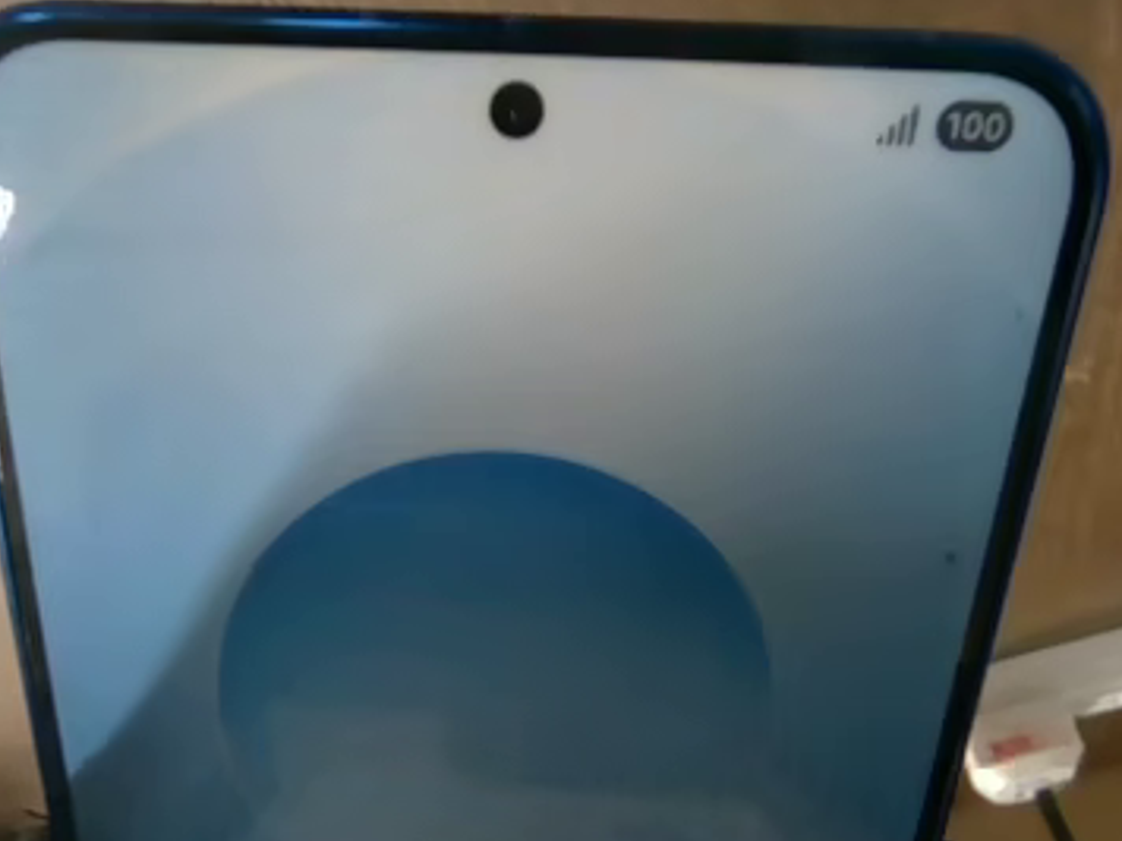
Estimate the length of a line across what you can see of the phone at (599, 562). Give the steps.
Physical size: about 7.5 cm
Edges: (0, 545), (1005, 575)
Apparent size = sqrt((1005 - 0)^2 + (575 - 545)^2) = 1005 px
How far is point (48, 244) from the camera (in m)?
0.067
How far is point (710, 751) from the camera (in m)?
0.085
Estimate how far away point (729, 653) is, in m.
0.081
